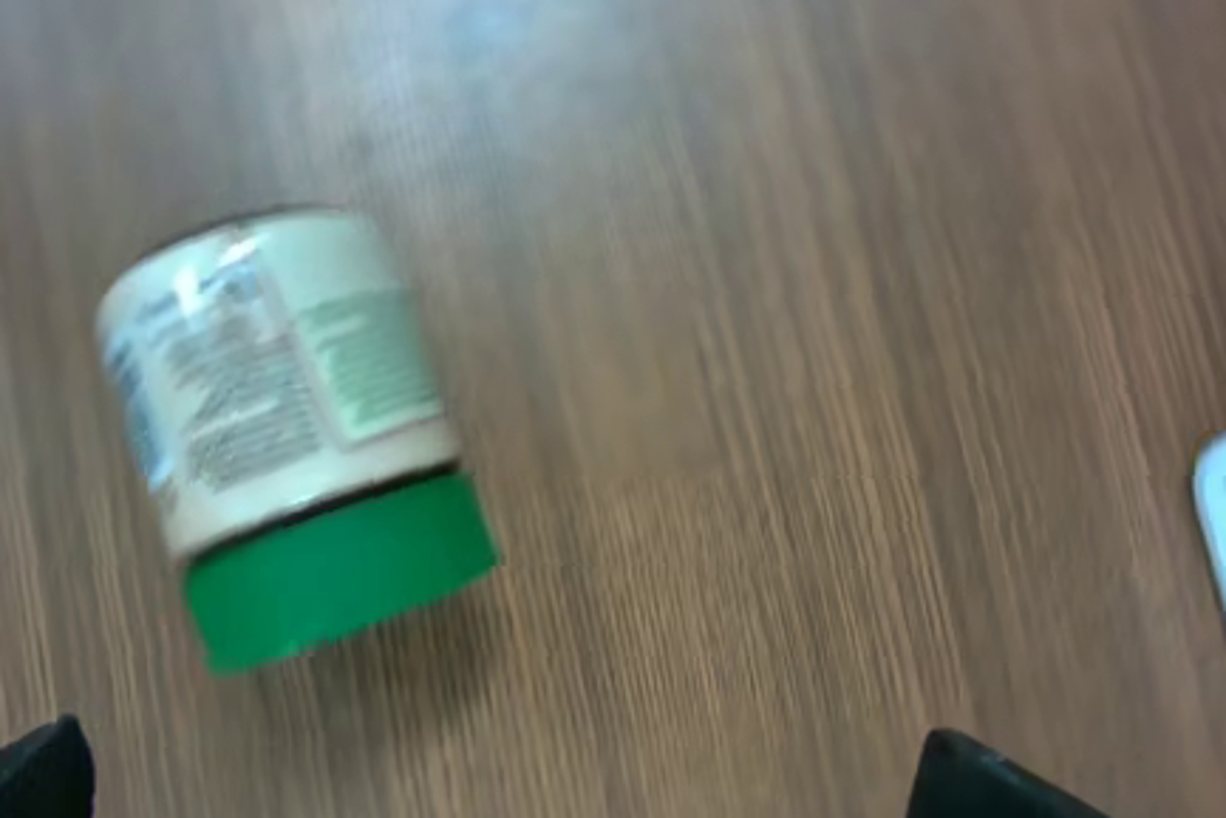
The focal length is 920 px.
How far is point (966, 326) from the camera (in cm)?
25.3
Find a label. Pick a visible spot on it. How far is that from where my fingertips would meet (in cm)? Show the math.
Where the fingertips would meet: at (498, 777), depth: about 9.5 cm
Label: at (261, 341), depth: about 17.3 cm
Forward = object depth - fingertip depth = 17.3 - 9.5 = 7.8 cm
Right of the fingertips: about -4.5 cm
Down from the fingertips: about -5.4 cm
Distance = sqrt(forward^2 + right^2 + down^2) = sqrt(7.8^2 + (-4.5)^2 + (-5.4)^2) = 10.5 cm
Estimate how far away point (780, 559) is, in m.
0.24
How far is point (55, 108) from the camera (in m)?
0.24
